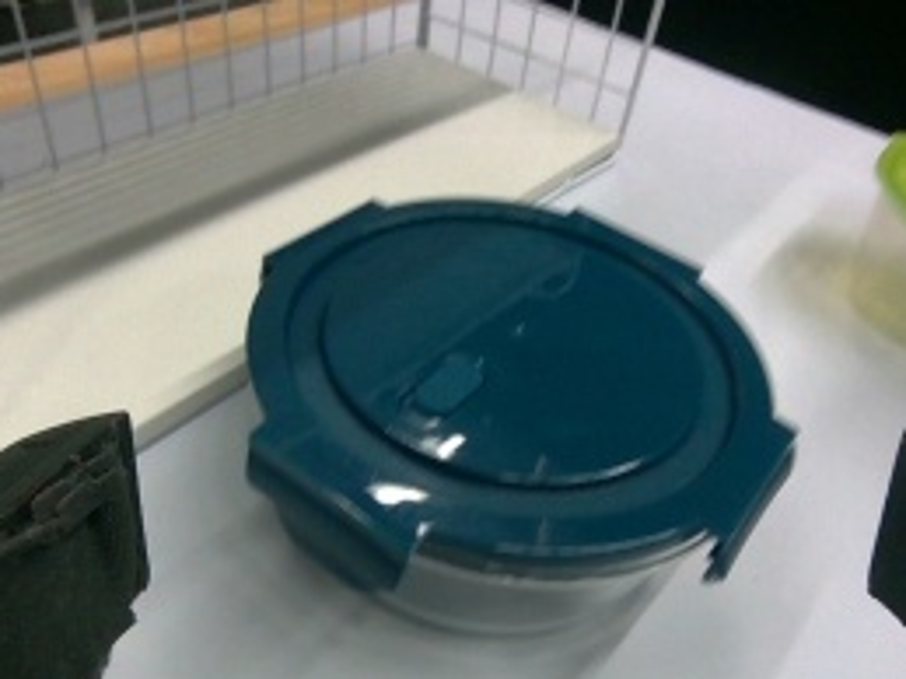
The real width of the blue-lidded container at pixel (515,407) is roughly 5 inches.
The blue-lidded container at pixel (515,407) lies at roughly 8 inches from the camera.
